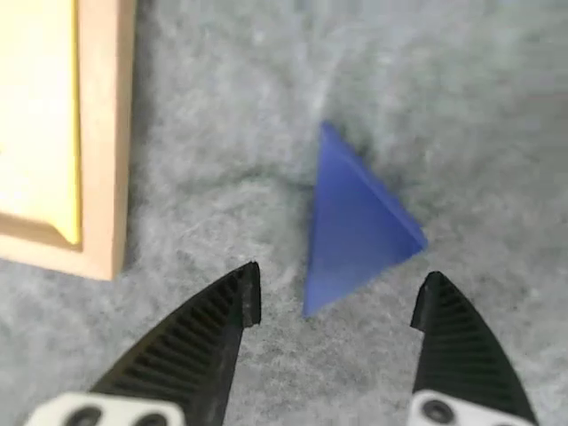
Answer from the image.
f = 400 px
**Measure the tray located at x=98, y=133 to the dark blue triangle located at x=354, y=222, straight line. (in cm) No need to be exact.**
7 cm

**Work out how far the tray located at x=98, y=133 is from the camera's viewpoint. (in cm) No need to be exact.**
11 cm

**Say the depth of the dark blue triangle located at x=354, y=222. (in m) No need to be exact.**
0.12 m

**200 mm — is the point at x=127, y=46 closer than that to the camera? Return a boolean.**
True

